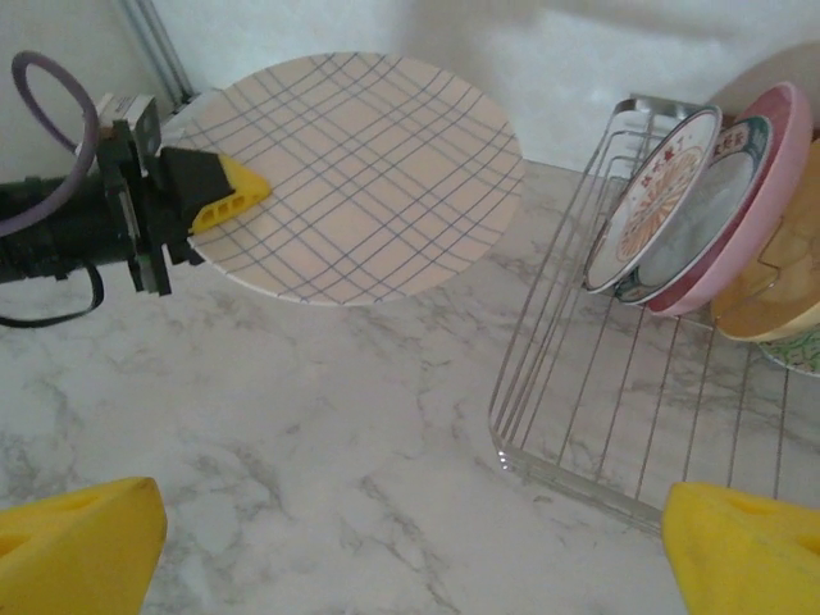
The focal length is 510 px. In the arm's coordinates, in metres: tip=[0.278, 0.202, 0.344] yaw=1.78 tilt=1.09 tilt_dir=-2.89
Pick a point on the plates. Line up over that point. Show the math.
Plates: pixel (359, 167)
Spot straight below the gripper: below the image
Error right in the image ≈ -0.051 m
Error up in the image ≈ 0.280 m
Image right, in the arm's axes = (cos(yaw), sin(yaw)) = (cos(1.78), sin(1.78)) = (-0.208, 0.978)
Image up, in the arm's axes = (-sin(yaw), cos(yaw)) = (-0.978, -0.208)
Move = error right × image right + error up × image up = -0.051 × (-0.208, 0.978) + 0.280 × (-0.978, -0.208) = (-0.263, -0.108) m
Target = tip + move = (0.278, 0.202) + (-0.263, -0.108) = (0.015, 0.094) m
Distance to move = √((-0.263)² + (-0.108)²) = 0.284 m
Already lined up (within 0.02 m)? 0.284 ≥ 0.02, so no
